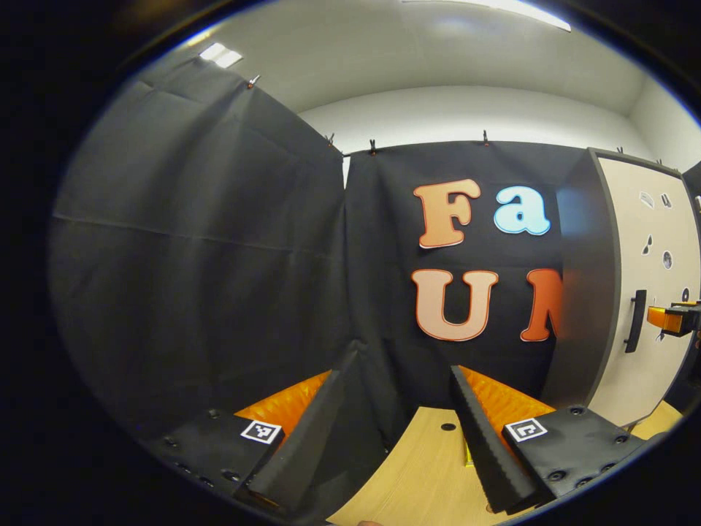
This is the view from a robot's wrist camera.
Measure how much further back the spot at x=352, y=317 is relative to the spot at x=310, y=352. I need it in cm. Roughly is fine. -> About 21 centimeters
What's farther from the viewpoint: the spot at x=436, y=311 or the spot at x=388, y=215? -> The spot at x=388, y=215
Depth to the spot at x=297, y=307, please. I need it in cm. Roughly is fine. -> About 76 centimeters
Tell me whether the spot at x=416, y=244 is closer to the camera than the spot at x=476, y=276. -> No
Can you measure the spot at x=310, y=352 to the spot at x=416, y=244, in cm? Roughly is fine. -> About 63 centimeters
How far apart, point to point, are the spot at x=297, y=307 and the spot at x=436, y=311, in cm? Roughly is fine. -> About 52 centimeters
